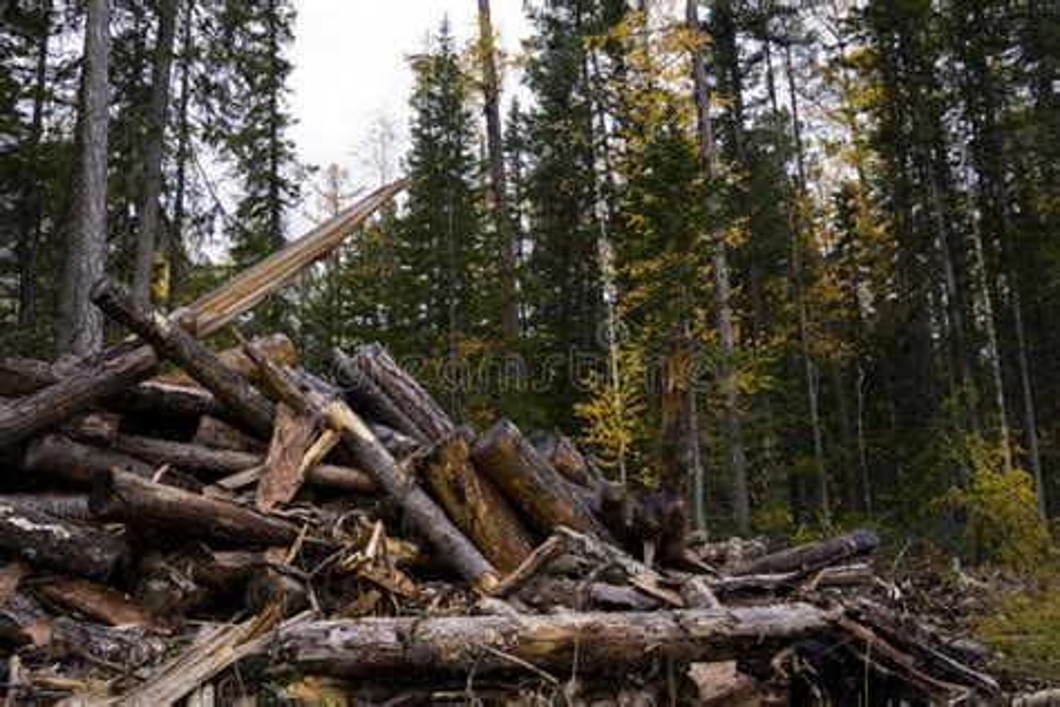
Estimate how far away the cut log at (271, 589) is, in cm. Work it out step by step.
Edge pixels: (244, 589), (306, 589)
True span: about 34.4 cm
Span in pixels = 306 - 244 = 62 px
Focal length: about 870 px
Distance = focal length * true span / span in pixels = 870 * 34.4 / 62 = 482.7 cm
